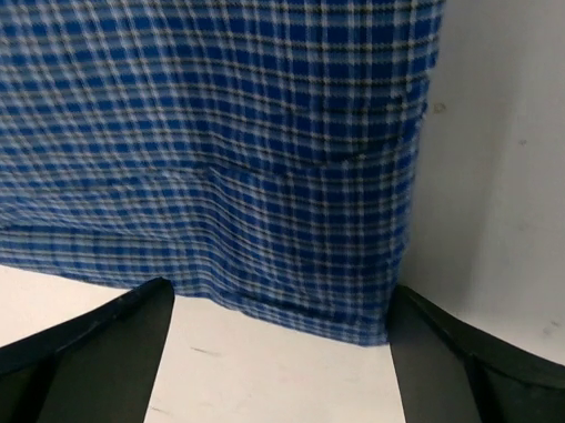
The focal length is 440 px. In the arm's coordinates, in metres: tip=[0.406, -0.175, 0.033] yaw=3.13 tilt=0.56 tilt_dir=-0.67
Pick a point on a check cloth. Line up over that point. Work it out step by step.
Check cloth: at (202, 131)
Spot straight below the gripper: (277, 292)
Gap right in the picture ≈ -0.021 m
Gap up in the picture ≈ 0.055 m
Picture right, in the arm's axes = (cos(yaw), sin(yaw)) = (cos(3.13), sin(3.13)) = (-1.000, 0.012)
Picture up, in the arm's axes = (-sin(yaw), cos(yaw)) = (-0.012, -1.000)
Move = gap right · picture right + gap up · picture up = -0.021 · (-1.000, 0.012) + 0.055 · (-0.012, -1.000) = (0.020, -0.055) m
New position = tip + move = (0.406, -0.175) + (0.020, -0.055) = (0.426, -0.230) m
Distance to move = √(0.020² + (-0.055)²) = 0.059 m
Already lined up (within 0.02 m)? 0.059 ≥ 0.02, so no
